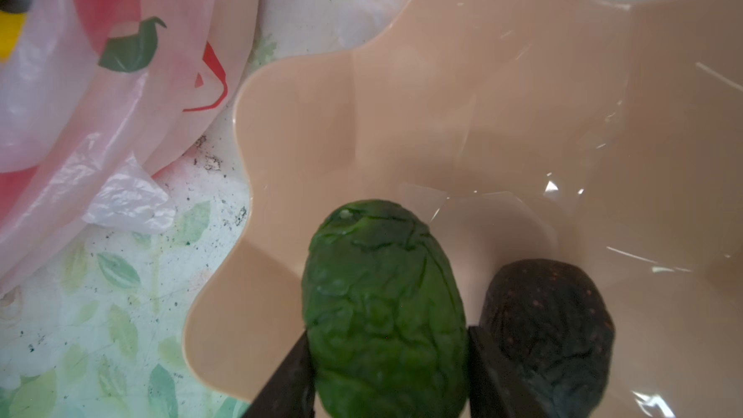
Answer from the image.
- Which wording, closer to or farther from, turns 'the green avocado near <382, 298> is ___ the lens than the dark wrinkled fruit near <551, 329>' into an incorrect statement?
- Farther from
- Were the wrist camera rolled upside down about its lens axis, would the green avocado near <382, 298> show up to the right or left of the dark wrinkled fruit near <551, 329>?
- Right
- Pulled directly away from the camera, would the green avocado near <382, 298> lead the way ahead of the dark wrinkled fruit near <551, 329>?
- No
- Facing the same way as the lens, would the dark wrinkled fruit near <551, 329> be off to your right or left?
- Right
